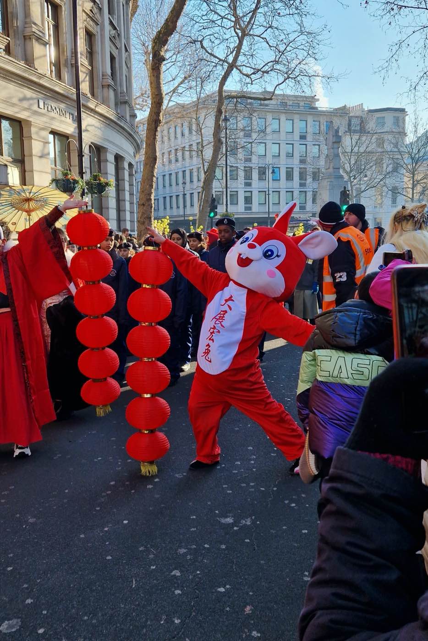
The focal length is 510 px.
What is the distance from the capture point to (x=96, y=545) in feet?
9.96

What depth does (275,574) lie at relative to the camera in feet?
9.03

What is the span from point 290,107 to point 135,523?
71.0 meters

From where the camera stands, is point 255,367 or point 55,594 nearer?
point 55,594

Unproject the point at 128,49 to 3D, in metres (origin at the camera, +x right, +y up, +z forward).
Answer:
(-4.53, 14.38, 26.77)

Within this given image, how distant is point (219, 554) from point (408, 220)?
257 cm

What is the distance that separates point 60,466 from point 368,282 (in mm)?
2997

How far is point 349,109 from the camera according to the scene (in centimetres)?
6644

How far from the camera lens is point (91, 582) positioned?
2697 mm

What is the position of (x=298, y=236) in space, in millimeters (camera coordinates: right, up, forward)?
(660, 660, 3947)

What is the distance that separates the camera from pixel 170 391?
6441mm

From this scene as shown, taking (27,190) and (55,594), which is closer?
(55,594)

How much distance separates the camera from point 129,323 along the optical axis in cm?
723

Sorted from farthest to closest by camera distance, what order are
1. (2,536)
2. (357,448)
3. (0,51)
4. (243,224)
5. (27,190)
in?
(243,224) → (0,51) → (27,190) → (2,536) → (357,448)

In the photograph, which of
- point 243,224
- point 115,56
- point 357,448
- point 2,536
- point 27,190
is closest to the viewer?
point 357,448

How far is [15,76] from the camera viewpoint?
1420 centimetres

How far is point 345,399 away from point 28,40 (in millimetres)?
16564

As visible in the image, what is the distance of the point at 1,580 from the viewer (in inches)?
108

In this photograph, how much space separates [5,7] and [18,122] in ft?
10.2

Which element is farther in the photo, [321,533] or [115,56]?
[115,56]

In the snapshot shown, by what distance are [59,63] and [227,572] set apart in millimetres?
18678

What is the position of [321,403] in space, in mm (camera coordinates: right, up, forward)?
(513, -396, 2404)

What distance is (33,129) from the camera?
15.4m
